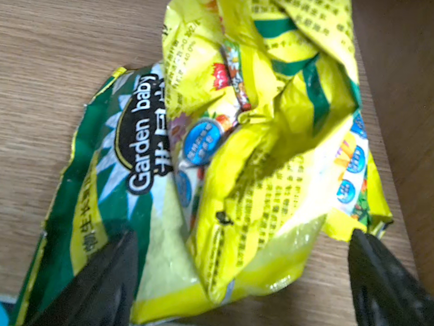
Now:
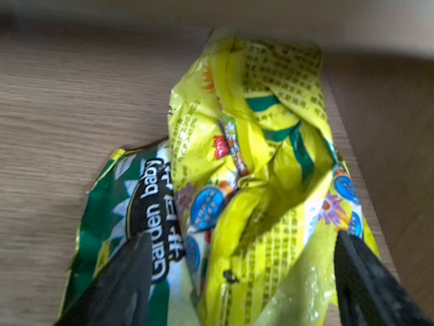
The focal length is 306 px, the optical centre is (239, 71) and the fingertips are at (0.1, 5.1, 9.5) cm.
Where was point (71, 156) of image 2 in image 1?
[76, 70]
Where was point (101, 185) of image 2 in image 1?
[99, 99]
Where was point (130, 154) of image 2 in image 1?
[129, 72]
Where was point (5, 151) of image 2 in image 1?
[12, 61]
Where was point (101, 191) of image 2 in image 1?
[98, 105]
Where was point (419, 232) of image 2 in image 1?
[432, 169]
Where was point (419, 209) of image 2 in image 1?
out of view
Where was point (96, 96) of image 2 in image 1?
[103, 15]
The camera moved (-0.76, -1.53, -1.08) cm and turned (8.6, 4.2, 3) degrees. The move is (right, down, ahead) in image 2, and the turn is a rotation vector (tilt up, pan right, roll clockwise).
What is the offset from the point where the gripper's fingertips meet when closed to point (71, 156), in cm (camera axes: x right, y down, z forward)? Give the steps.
Same point in image 1: (76, 70)
Lens distortion: small, but non-square pixels can throw off triangulation
Depth ≈ 17.1 cm
Right of the camera ≈ -9.4 cm
Down from the camera ≈ 4.4 cm
Offset = (right, down, depth) − fingertips = (-9.4, 4.4, 17.1) − (0.1, 5.1, 9.5) = (-9.5, -0.7, 7.6) cm
Would the fingertips close on that exact spot? no
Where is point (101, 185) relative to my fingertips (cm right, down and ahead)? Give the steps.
Same point in image 1: (99, 99)
Lens distortion: small, but non-square pixels can throw off triangulation
Depth ≈ 15.2 cm
Right of the camera ≈ -6.9 cm
Down from the camera ≈ 5.2 cm
Offset = (right, down, depth) − fingertips = (-6.9, 5.2, 15.2) − (0.1, 5.1, 9.5) = (-7.0, 0.1, 5.7) cm
Would the fingertips close on that exact spot? no
